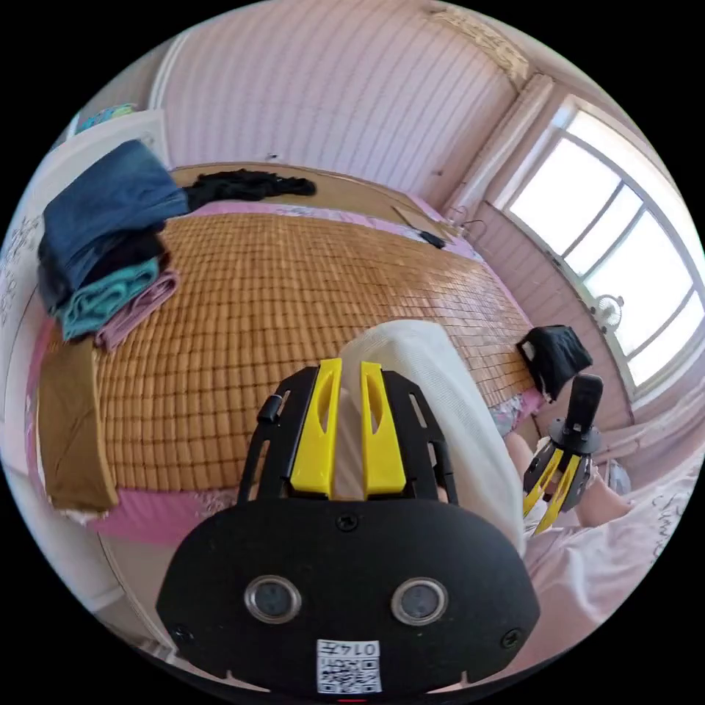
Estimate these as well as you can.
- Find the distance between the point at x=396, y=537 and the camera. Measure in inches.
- 1.6 inches
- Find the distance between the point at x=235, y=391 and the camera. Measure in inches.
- 12.2 inches
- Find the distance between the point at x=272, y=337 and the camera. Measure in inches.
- 15.1 inches
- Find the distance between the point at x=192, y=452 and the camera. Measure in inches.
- 9.4 inches
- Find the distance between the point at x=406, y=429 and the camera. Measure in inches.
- 3.1 inches
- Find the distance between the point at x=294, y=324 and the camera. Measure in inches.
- 16.4 inches
